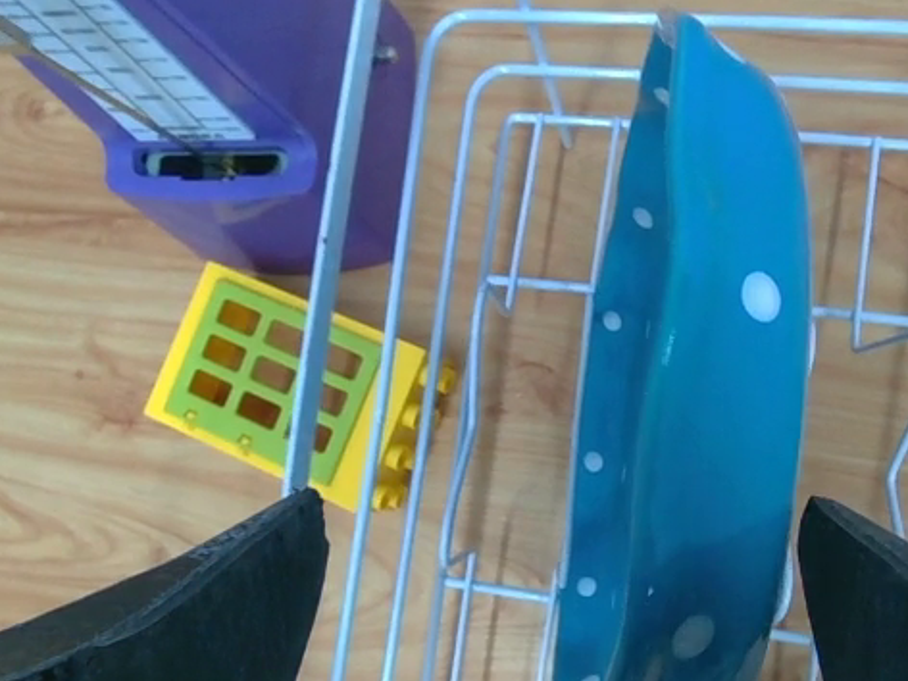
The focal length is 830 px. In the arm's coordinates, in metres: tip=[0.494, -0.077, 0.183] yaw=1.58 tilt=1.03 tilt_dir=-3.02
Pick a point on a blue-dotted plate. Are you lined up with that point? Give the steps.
Blue-dotted plate: at (699, 335)
Going straight down, the gripper lands at: (641, 521)
Offset right in the image ≈ 0.025 m
Offset up in the image ≈ 0.025 m
Image right, in the arm's axes = (cos(yaw), sin(yaw)) = (cos(1.58), sin(1.58)) = (-0.009, 1.000)
Image up, in the arm's axes = (-sin(yaw), cos(yaw)) = (-1.000, -0.009)
Move = offset right × image right + offset up × image up = 0.025 × (-0.009, 1.000) + 0.025 × (-1.000, -0.009) = (-0.025, 0.025) m
Target = tip + move = (0.494, -0.077) + (-0.025, 0.025) = (0.469, -0.052) m
Distance to move = √((-0.025)² + 0.025²) = 0.035 m
Lined up (within 0.02 m)? 0.035 ≥ 0.02, so no
